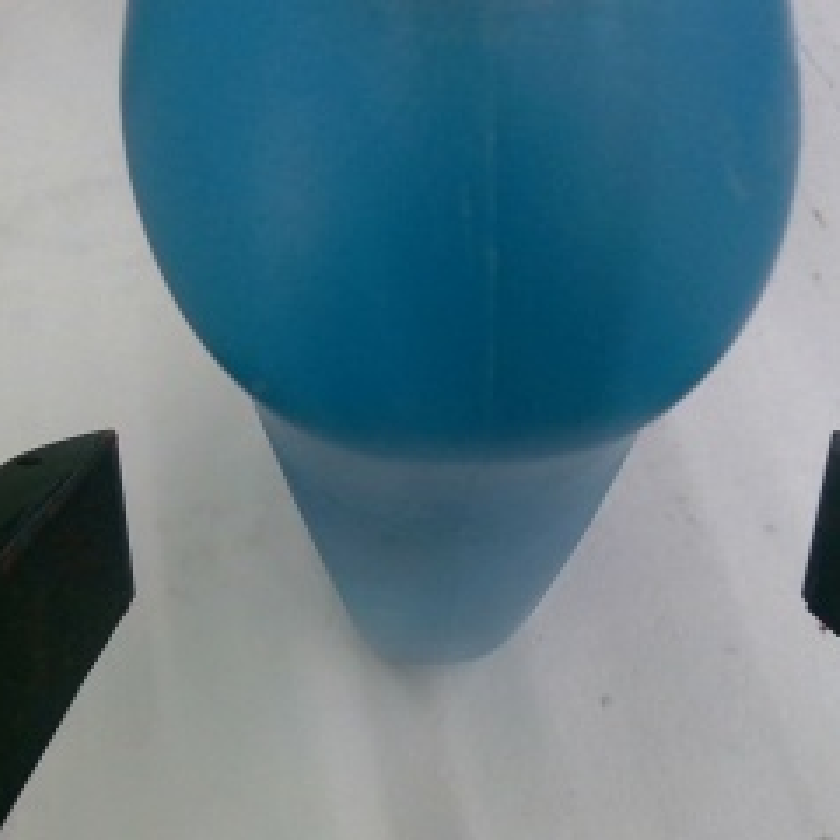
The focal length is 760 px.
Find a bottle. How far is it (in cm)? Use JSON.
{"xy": [460, 264], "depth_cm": 4.6}
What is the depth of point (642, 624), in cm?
19.6
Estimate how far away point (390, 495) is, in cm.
6.5
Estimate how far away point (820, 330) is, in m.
0.226
